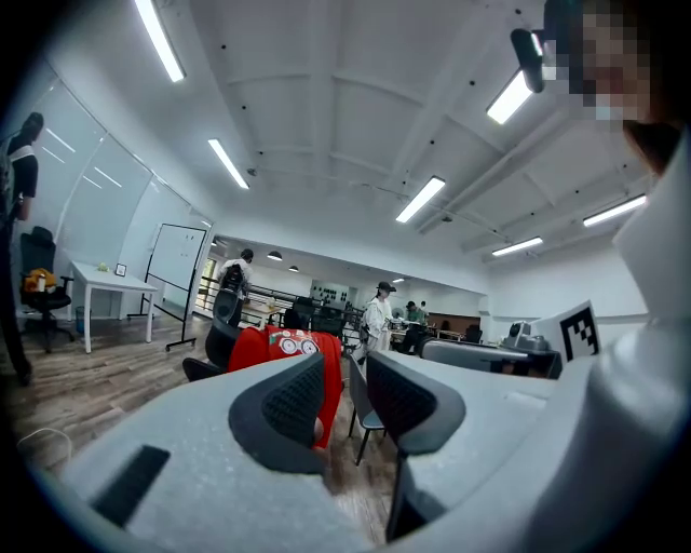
Input: Point 275,148 or point 332,294: which one is nearer the camera? Tell me briefly.
Output: Point 275,148.
Input: For this image, determine the depth of point 355,174. Answer in a sentence.
Output: Its depth is about 11 feet.
Input: Point 435,187 closer than point 339,149?
Output: Yes
